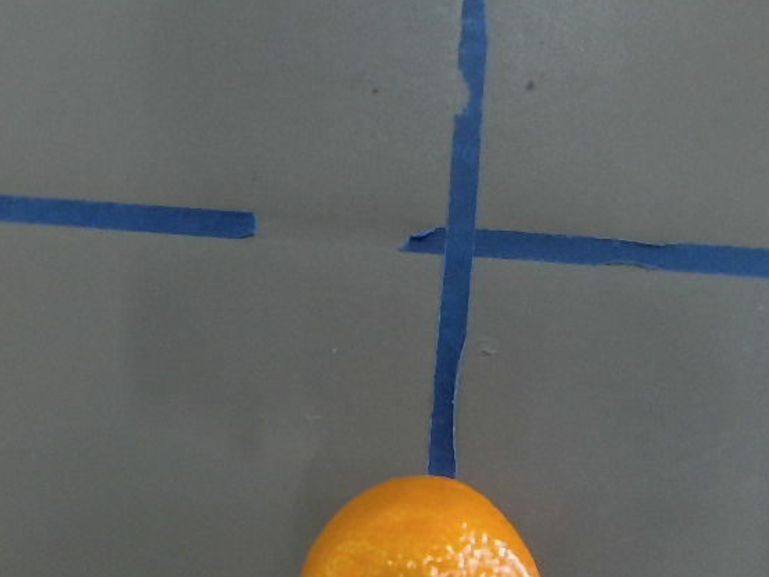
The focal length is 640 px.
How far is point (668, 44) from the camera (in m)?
0.23
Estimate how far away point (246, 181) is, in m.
0.23
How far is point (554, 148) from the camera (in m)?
0.23
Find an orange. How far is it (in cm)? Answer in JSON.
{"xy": [423, 533], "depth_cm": 17.0}
